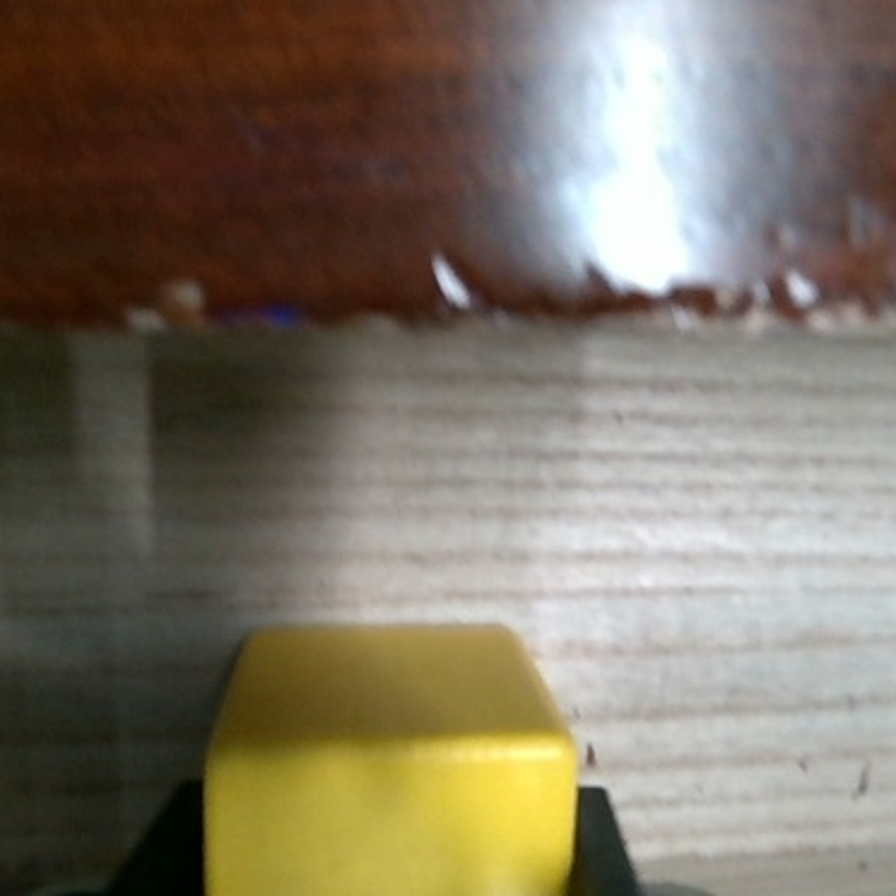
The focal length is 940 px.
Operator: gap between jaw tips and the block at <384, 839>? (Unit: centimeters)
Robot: 4.5
